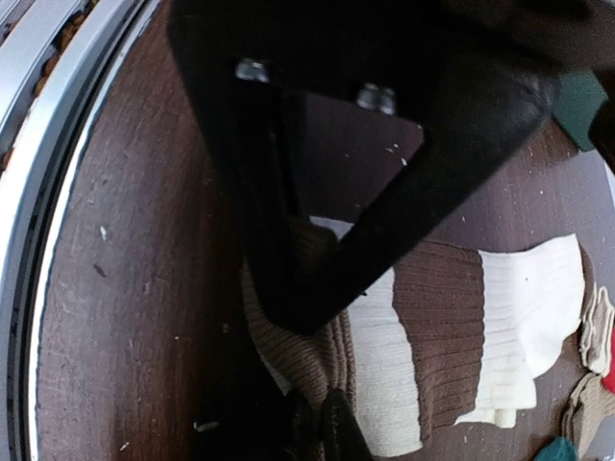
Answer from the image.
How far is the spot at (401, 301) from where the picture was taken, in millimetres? About 123 mm.
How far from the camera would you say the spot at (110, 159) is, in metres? About 0.087 m.
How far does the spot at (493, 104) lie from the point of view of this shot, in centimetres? About 3.7 cm.
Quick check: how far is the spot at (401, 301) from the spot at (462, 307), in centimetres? About 4.0 cm.
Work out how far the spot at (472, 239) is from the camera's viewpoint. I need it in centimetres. About 15.7 cm.
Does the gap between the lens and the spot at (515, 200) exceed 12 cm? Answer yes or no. Yes.
